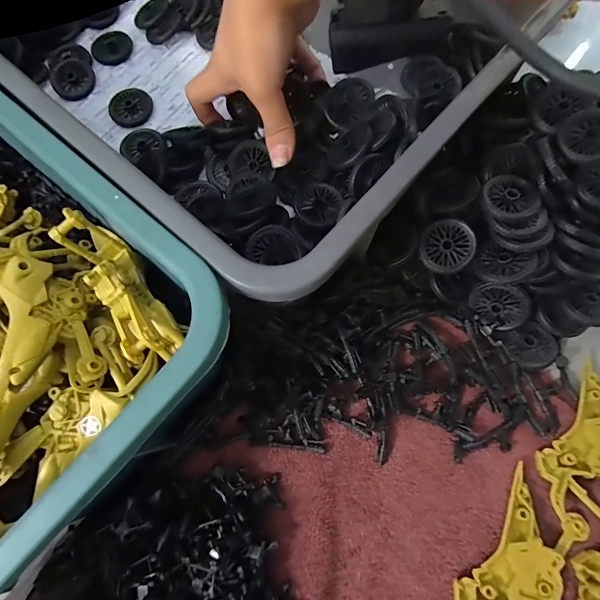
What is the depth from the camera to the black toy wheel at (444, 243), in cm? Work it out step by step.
Edge pixels: (419, 246), (476, 246)
Physical size across the view ≈ 4.1 cm
Size in pixels = 476 - 419 = 57 px
Focal length ≈ 370 px
Depth = focal length × physical size / size in pixels = 370 × 4.1 / 57 = 26.6 cm
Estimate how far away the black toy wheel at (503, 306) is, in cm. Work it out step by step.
Edge pixels: (468, 305), (531, 305)
Physical size across the view ≈ 4.3 cm
Size in pixels = 531 - 468 = 63 px
Depth = focal length × physical size / size in pixels = 370 × 4.3 / 63 = 25.3 cm
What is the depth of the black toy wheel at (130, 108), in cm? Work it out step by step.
Edge pixels: (108, 108), (153, 108)
Physical size across the view ≈ 4.0 cm
Size in pixels = 153 - 108 = 45 px
Depth = focal length × physical size / size in pixels = 370 × 4.0 / 45 = 32.9 cm
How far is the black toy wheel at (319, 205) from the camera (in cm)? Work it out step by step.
Edge pixels: (293, 204), (343, 204)
Physical size across the view ≈ 3.7 cm
Size in pixels = 343 - 293 = 50 px
Depth = focal length × physical size / size in pixels = 370 × 3.7 / 50 = 27.4 cm
